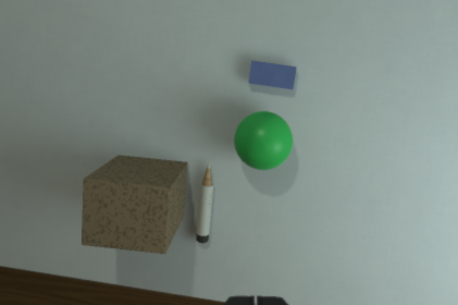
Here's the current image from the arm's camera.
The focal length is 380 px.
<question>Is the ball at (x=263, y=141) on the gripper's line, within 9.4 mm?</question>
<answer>Nope.</answer>
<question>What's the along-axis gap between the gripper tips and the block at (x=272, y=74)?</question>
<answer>304 mm.</answer>
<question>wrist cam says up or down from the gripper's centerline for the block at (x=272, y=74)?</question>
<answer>Up.</answer>
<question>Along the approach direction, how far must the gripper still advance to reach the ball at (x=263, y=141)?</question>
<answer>253 mm.</answer>
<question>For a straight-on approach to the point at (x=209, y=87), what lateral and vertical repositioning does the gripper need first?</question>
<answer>Left: 48 mm; up: 69 mm.</answer>
